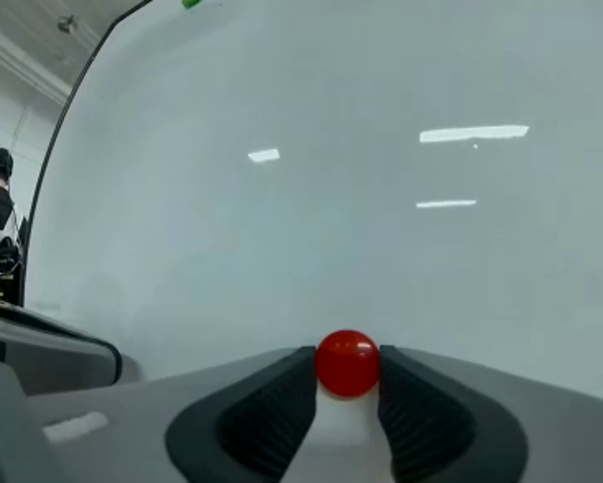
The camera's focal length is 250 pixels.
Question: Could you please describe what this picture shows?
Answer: A gripper with dark fingers is in front of a large, glossy white surface with light reflections on it, with part of a room visible at the left.

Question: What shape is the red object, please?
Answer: It is round.

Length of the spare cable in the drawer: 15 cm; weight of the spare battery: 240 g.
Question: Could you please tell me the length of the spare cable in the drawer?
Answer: 15 cm.

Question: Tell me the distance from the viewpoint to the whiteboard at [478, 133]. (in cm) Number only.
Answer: 11

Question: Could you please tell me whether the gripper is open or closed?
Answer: Closed on an object.

